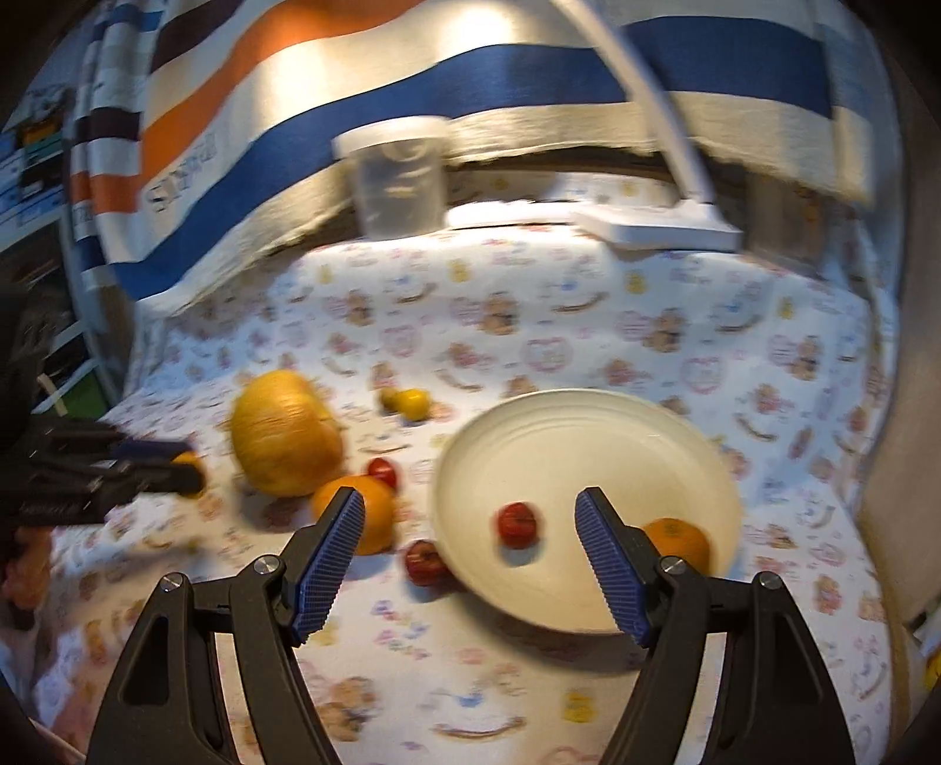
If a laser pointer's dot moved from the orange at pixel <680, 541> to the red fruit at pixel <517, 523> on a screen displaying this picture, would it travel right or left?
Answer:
left
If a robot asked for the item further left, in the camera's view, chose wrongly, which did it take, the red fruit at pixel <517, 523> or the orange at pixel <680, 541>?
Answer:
the orange
